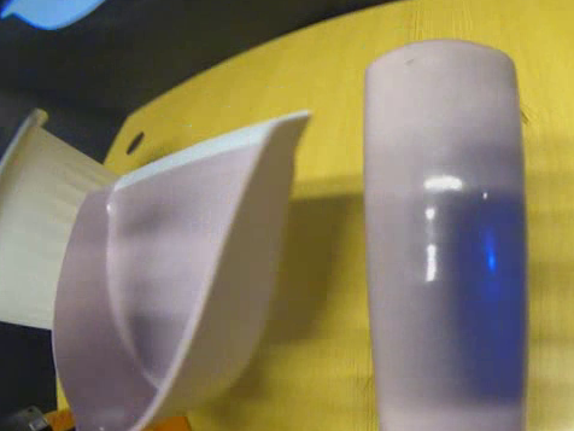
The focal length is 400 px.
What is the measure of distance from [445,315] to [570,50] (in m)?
0.399

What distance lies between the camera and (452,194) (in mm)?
80

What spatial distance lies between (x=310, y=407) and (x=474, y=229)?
0.833ft

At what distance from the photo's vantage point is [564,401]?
6.59 inches

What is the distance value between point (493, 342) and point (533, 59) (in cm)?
37.6

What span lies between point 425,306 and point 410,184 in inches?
1.21

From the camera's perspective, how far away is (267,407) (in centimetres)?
29.6

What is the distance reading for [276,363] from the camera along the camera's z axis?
1.013ft

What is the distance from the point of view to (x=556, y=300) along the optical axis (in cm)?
20.1

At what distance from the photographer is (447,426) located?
7.0cm

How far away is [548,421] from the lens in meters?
0.167

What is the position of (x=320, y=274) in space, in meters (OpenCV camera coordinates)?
(0.028, 0.054, 0.322)

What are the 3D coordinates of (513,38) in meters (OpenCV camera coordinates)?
(0.210, -0.242, 0.353)

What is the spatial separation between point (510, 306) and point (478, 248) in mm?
17

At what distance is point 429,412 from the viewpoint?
7.3 centimetres

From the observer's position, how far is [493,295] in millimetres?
74

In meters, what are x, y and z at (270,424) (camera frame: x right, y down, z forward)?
(-0.024, 0.187, 0.288)
